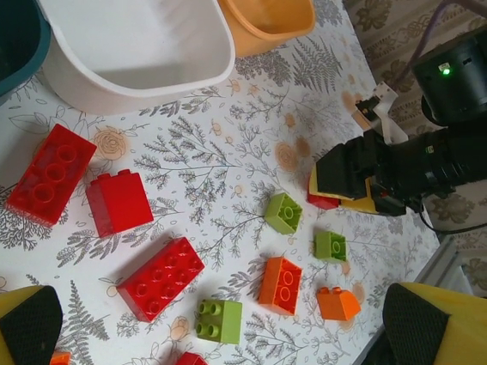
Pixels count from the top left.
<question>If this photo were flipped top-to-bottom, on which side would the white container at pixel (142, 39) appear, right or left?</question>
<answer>left</answer>
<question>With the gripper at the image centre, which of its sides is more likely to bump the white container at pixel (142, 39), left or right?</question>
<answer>left</answer>
